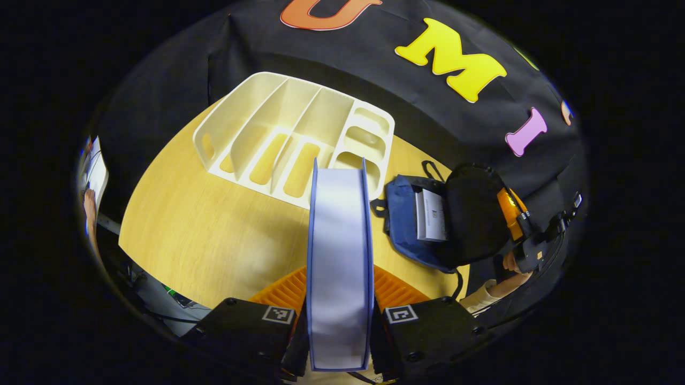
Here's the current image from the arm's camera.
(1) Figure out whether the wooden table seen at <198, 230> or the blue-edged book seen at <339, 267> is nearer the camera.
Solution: blue-edged book
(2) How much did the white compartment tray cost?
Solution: The photo doesn't show what the tray cost, so I can't tell.
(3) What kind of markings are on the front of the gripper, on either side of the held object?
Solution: There are square black-and-white tag markers, one on each side.
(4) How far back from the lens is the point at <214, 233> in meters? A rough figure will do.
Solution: 0.25
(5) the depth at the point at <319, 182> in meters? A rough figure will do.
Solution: 0.14
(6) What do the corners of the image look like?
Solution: They are black, because the wide fisheye view is rounded and darkens at the edges.
